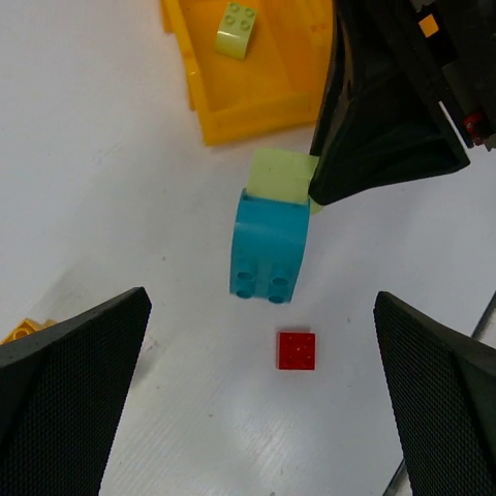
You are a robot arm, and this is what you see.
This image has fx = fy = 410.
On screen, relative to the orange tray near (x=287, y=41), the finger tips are lower.
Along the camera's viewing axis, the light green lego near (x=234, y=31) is 40 cm out.
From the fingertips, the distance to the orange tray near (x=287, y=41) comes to 33 cm.
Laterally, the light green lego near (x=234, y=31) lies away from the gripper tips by 4 cm to the left.
